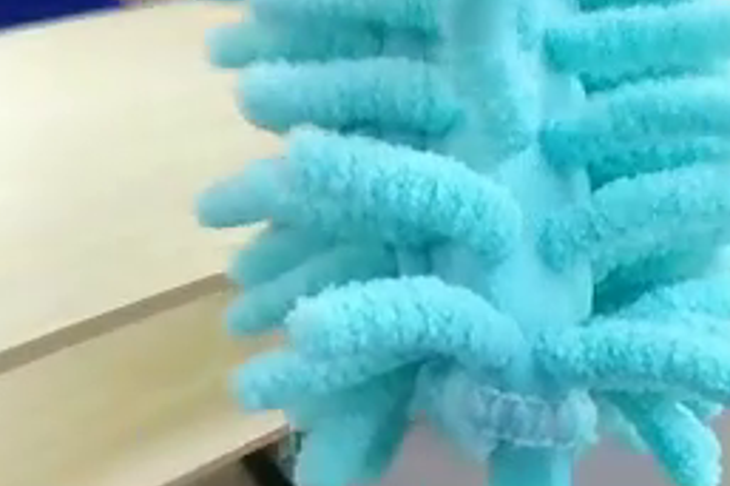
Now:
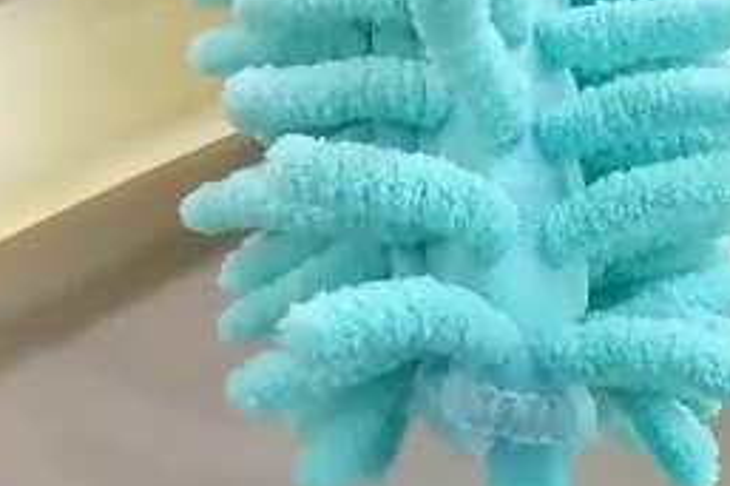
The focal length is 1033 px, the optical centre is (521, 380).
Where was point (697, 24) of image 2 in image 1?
moved
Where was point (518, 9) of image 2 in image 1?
moved
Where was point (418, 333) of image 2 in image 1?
moved
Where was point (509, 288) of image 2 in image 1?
moved
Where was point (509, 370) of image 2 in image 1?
moved
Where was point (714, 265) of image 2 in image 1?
moved
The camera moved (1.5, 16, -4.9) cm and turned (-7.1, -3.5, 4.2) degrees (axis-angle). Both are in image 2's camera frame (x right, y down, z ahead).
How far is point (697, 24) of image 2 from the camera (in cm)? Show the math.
In image 1: it moved, so can't triangulate
Estimated depth ≈ 11.1 cm
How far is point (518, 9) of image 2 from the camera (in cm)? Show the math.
In image 1: it moved, so can't triangulate
Estimated depth ≈ 10.8 cm
